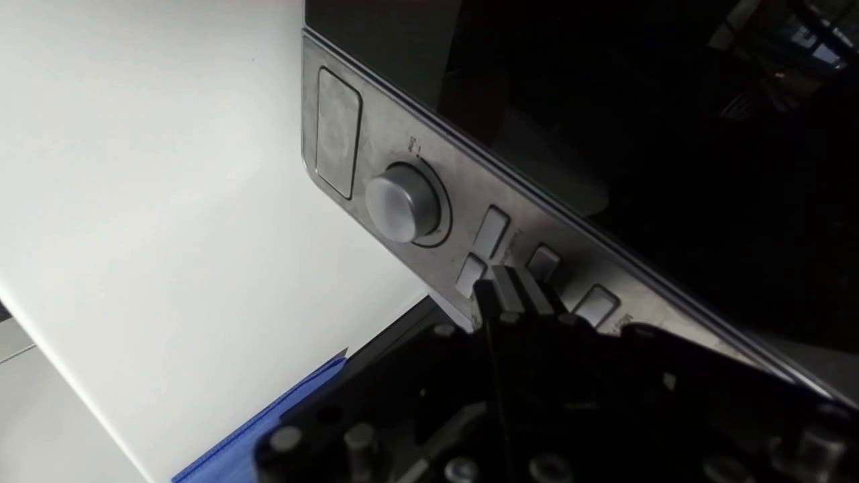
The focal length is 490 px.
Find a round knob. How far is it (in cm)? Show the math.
Location: (404, 208)
Edge pixels: (384, 171), (420, 236)
Span in pixels = sqrt((420 - 384)^2 + (236 - 171)^2) = 74 px
Actual span: about 3.0 cm
Depth = focal length * actual span / span in pixels = 490 * 3.0 / 74 = 19.9 cm
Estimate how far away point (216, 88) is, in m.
0.21
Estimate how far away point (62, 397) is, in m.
1.29
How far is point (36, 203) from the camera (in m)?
0.18
